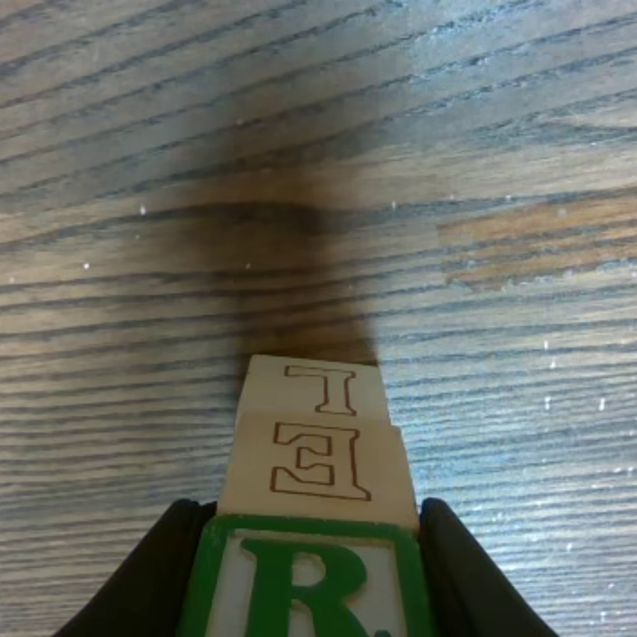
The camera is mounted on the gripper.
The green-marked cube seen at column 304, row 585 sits 2.6 cm from the gripper's fingertips.
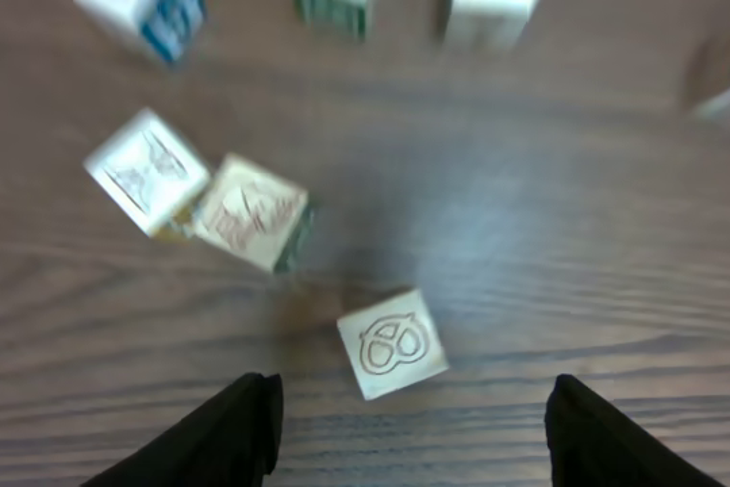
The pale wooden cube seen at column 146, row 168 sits 11.5 cm from the gripper's fingertips.
